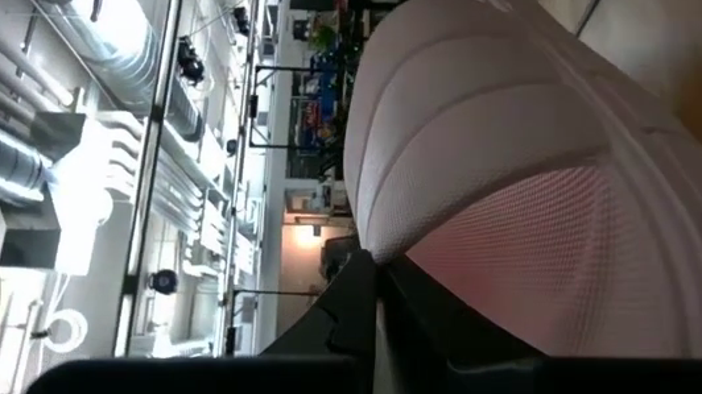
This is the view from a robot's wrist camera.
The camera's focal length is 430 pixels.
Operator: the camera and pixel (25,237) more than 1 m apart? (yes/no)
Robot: yes
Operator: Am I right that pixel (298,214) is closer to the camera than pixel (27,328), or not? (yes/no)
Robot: no
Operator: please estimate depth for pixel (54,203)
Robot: It's 2.23 m away.
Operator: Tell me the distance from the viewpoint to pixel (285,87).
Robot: The depth is 4.87 m.
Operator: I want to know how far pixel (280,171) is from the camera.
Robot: 4.79 m or so.
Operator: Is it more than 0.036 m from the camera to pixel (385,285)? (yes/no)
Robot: yes
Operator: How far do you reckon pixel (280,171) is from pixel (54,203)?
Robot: Looks like 2.69 m.
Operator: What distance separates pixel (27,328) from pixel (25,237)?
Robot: The distance is about 0.68 m.
